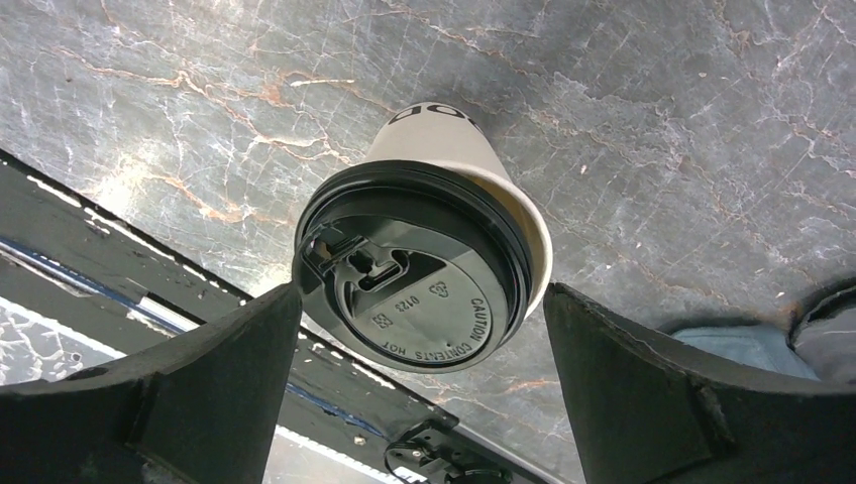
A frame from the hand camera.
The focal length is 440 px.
required jaw opening for the black lid: 83 millimeters
the black lid z distance from camera: 144 millimeters
